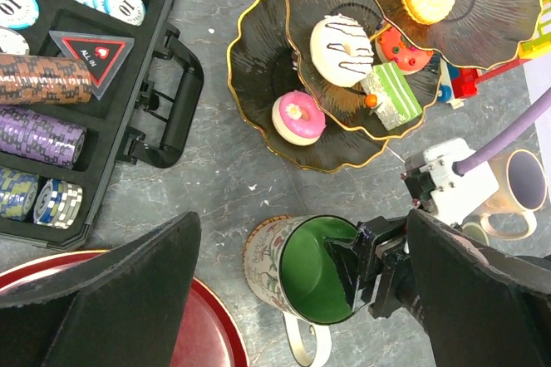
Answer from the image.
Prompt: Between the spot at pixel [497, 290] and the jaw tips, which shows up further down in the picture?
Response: The spot at pixel [497, 290] is further down in the picture.

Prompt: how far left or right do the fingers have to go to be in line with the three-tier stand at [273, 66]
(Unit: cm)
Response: It comes to 3.9 centimetres left.

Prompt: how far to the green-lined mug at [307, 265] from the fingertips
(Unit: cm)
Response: It's 29.4 centimetres.

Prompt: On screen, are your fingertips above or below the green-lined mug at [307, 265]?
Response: In the picture, the fingertips are above the green-lined mug at [307, 265].

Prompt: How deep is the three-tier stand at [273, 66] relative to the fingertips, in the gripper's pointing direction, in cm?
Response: It's 32.4 centimetres.

